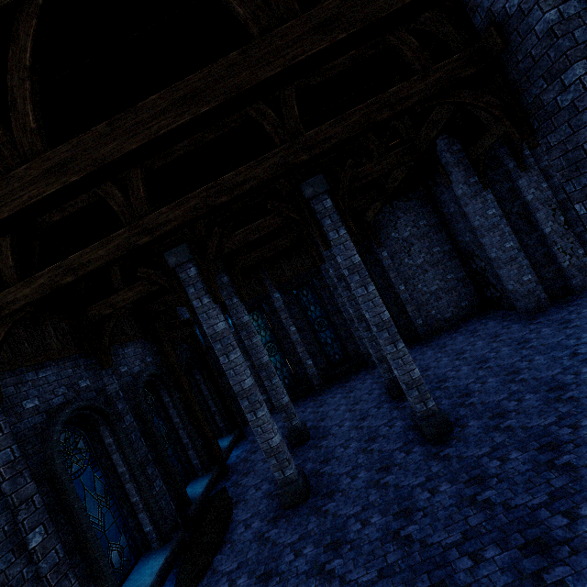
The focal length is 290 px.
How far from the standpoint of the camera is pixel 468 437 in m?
6.80

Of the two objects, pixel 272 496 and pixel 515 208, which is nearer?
pixel 272 496

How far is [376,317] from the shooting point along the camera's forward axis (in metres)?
7.50

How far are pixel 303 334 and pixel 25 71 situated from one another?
45.0 feet

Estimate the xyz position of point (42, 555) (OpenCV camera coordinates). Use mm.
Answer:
(-4260, 4447, 4984)

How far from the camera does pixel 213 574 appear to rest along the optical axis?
6492mm

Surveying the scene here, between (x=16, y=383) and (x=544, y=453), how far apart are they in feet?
33.9

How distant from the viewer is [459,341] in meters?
12.7

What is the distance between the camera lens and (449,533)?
16.0 feet

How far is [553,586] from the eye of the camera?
11.9ft

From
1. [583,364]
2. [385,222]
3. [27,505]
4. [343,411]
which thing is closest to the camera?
[27,505]

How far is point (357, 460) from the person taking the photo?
7.98 m

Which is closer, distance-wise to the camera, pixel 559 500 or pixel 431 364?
pixel 559 500

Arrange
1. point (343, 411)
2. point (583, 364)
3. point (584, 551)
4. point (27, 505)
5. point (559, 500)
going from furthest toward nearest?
point (343, 411) → point (583, 364) → point (27, 505) → point (559, 500) → point (584, 551)

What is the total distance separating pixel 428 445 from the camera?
7203mm

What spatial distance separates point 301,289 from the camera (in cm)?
1591

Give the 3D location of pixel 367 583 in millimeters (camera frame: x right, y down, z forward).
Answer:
(1186, 4663, 4715)

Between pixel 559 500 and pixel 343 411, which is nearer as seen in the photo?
pixel 559 500

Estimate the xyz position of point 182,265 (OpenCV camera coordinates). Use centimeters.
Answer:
(-292, -74, 775)

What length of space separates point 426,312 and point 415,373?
8.64 m

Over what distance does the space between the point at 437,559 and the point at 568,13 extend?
26.1 ft

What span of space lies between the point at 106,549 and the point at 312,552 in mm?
4569

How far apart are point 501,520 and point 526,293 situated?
9.89 meters
